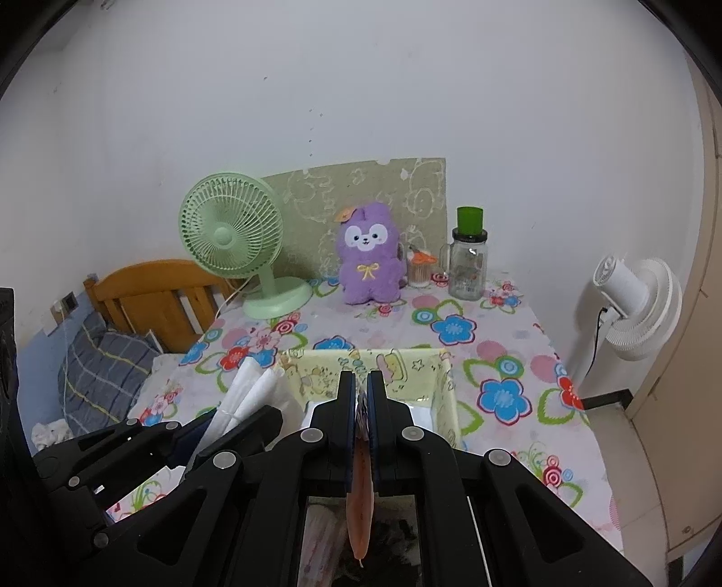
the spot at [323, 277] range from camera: 0.724 m
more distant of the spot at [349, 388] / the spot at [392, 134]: the spot at [392, 134]
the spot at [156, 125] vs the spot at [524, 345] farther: the spot at [156, 125]
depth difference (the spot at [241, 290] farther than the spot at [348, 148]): 0.177 m
